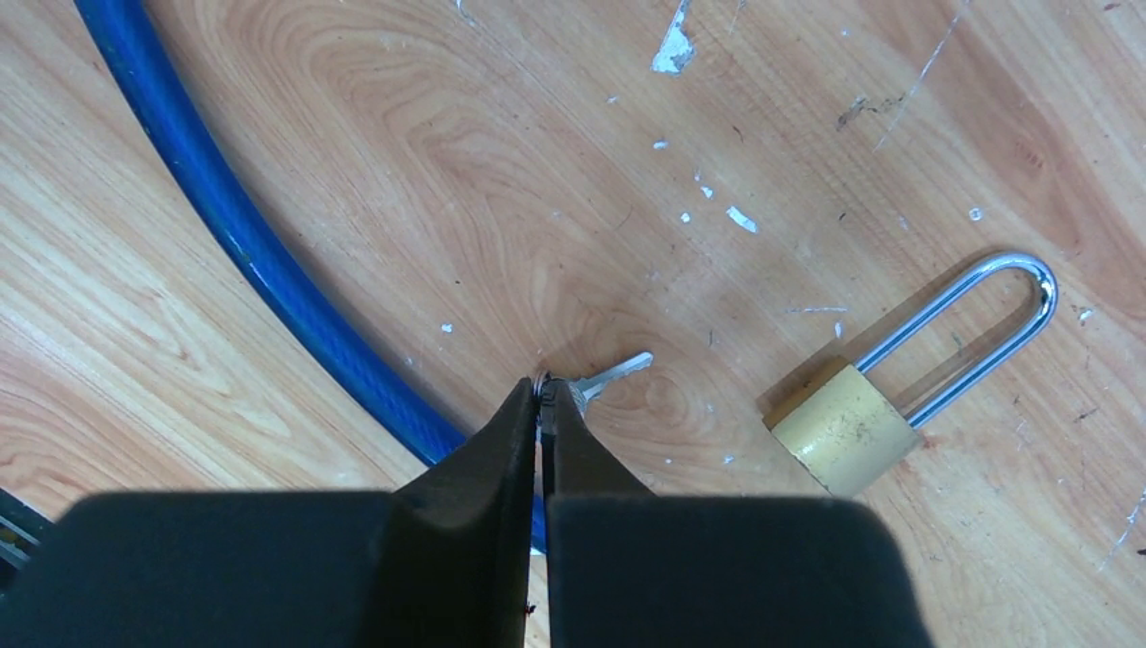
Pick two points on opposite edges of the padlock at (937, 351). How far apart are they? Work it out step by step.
Actual size ~ 7.3 cm
Endpoints: (803, 464), (1042, 263)
Apparent size = sqrt((1042 - 803)**2 + (464 - 263)**2) = 312 px
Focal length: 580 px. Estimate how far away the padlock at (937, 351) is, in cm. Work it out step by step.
Depth = focal length * actual size / apparent size = 580 * 7.3 / 312 = 13.6 cm
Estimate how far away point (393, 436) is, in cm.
16.4
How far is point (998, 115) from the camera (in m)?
0.129
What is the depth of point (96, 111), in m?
0.139
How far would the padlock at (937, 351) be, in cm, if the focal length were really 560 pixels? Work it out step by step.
Depth = focal length * actual size / apparent size = 560 * 7.3 / 312 = 13.1 cm
